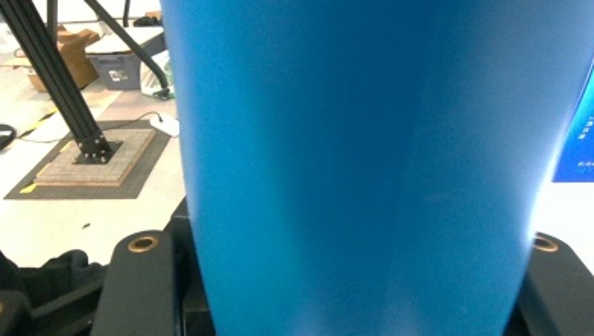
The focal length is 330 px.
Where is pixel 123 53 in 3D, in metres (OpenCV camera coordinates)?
(-0.946, -0.623, 1.769)

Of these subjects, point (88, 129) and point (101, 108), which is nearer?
point (88, 129)

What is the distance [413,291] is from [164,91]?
1.99 metres

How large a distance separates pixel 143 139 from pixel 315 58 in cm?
169.8

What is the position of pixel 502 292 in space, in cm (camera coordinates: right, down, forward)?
(3.8, 2.3, 6.1)

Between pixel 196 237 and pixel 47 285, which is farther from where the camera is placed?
pixel 47 285

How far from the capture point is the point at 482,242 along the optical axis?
5.2 cm

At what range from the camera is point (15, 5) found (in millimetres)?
1028

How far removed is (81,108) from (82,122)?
5.7 cm

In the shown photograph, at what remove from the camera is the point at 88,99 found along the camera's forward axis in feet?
6.27

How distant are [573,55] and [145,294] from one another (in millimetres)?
78

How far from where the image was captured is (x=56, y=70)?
3.898ft

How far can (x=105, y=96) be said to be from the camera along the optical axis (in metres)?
1.94

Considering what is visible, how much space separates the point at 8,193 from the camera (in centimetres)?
133.5

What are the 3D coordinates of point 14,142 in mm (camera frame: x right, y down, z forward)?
(-1440, -131, 1642)

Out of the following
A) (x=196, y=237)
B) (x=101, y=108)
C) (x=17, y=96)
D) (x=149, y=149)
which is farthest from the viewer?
(x=17, y=96)

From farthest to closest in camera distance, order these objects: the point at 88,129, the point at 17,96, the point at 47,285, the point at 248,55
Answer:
the point at 17,96
the point at 88,129
the point at 47,285
the point at 248,55

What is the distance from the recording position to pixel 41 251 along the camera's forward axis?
1100 millimetres

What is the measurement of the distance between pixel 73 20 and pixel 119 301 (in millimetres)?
3442

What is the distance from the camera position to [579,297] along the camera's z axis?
6.3cm

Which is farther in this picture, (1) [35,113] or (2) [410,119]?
(1) [35,113]

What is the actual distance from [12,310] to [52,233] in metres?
1.39

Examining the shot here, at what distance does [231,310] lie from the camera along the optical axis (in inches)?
2.54
